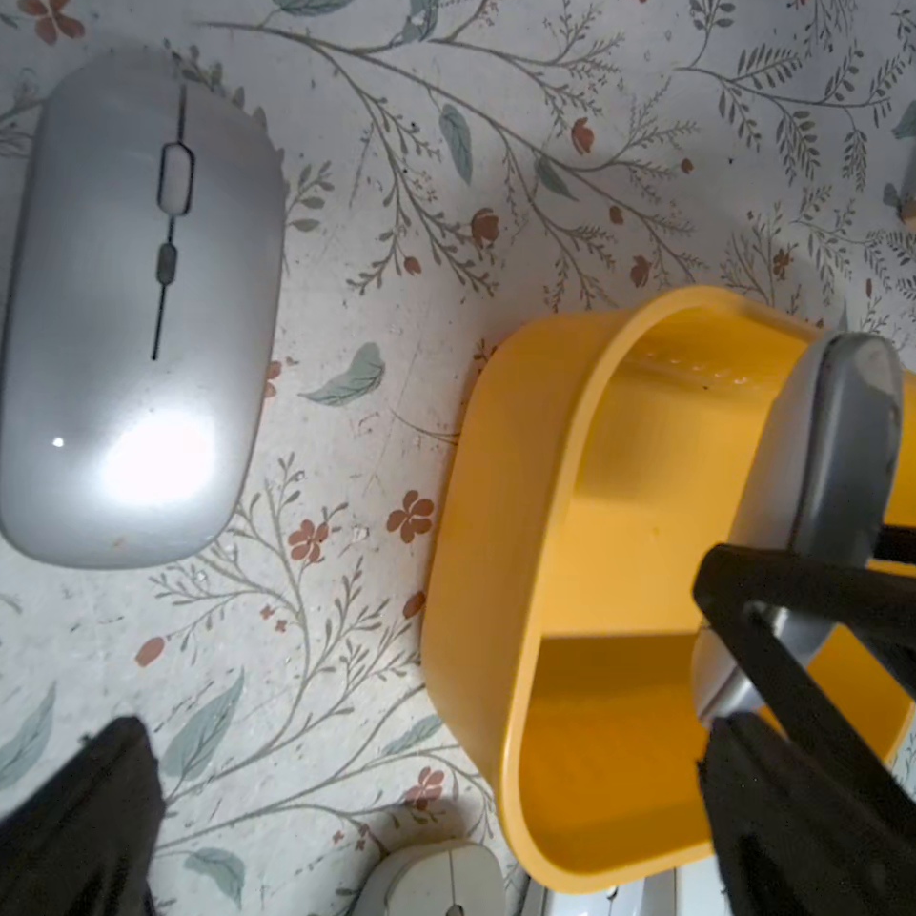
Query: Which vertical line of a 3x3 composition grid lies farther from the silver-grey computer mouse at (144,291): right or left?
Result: right
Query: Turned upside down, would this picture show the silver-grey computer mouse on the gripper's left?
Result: no
